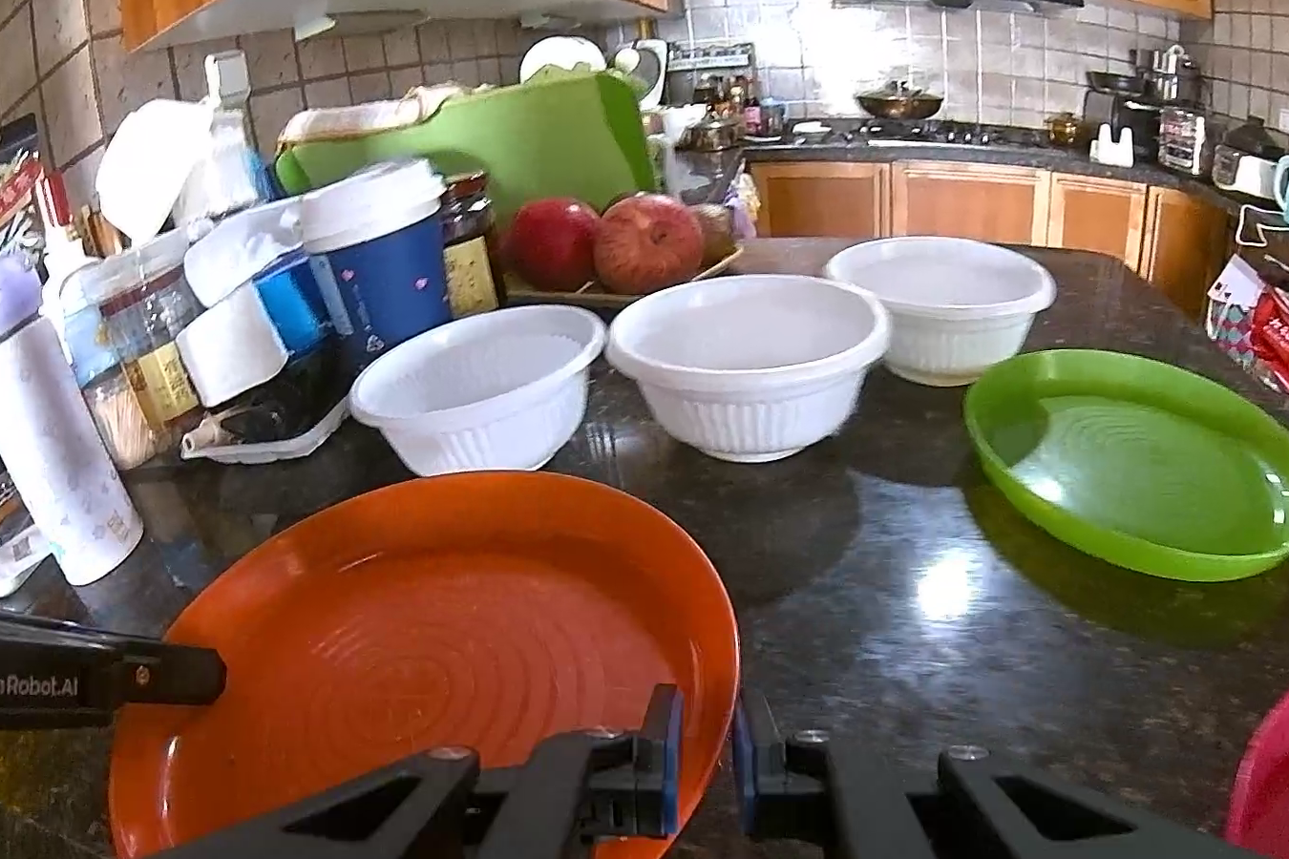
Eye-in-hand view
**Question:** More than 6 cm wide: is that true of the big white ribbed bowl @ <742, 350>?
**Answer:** yep

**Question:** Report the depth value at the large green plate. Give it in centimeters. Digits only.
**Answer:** 30.4

